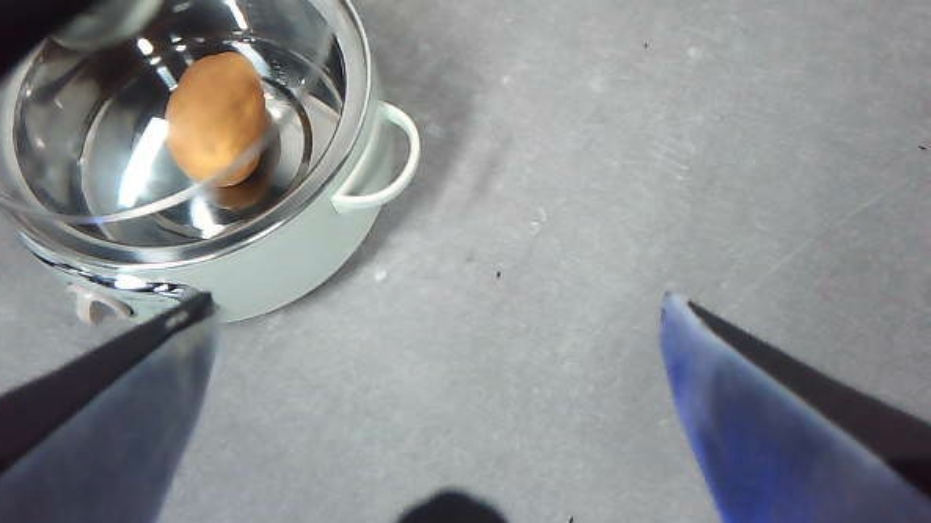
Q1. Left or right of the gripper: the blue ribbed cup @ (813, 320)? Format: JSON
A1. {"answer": null}

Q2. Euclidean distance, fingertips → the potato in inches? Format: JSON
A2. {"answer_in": 13.8}

